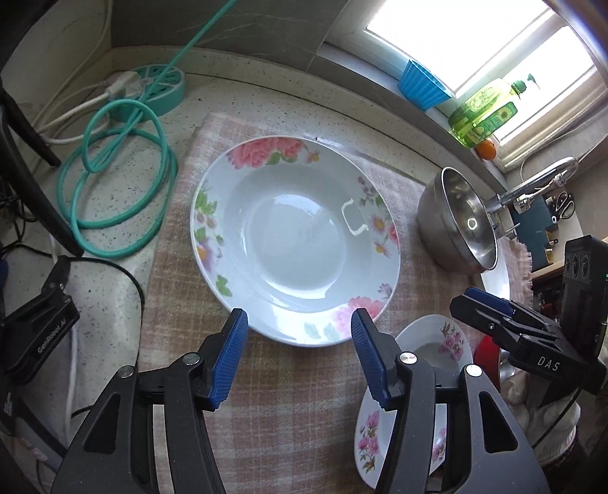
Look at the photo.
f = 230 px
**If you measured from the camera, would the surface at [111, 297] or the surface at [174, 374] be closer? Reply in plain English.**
The closer one is the surface at [174, 374].

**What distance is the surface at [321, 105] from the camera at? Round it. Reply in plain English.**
0.35 m.

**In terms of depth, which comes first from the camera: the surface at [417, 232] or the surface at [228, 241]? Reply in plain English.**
The closer one is the surface at [228, 241].

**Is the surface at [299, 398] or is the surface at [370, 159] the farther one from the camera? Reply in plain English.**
the surface at [370, 159]

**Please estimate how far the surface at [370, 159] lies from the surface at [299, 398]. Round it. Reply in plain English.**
I get 0.34 m.

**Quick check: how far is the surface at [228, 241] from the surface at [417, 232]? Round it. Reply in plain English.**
0.24 m

